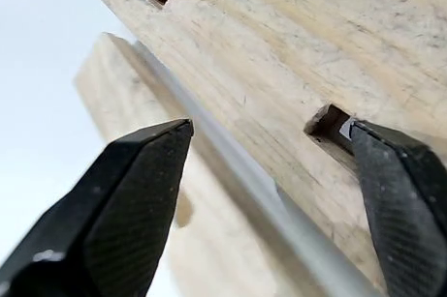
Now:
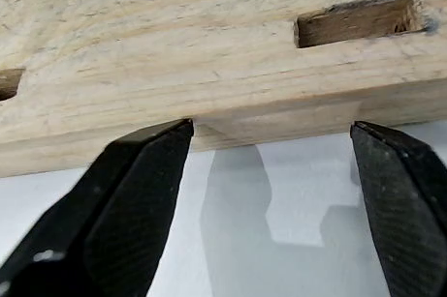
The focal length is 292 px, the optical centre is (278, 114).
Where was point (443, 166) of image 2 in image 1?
on the gripper
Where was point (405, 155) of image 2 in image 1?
on the gripper
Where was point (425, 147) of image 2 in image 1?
on the gripper
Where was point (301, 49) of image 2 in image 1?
moved
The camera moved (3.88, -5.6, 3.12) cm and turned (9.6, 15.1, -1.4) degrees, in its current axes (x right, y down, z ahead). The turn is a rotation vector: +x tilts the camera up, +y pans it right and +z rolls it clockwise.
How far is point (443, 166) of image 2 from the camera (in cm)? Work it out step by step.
Match in image 1: it moves with the camera, so can't triangulate
Depth ≈ 6.4 cm
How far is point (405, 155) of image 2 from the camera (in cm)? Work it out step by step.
Match in image 1: it moves with the camera, so can't triangulate
Depth ≈ 6.6 cm
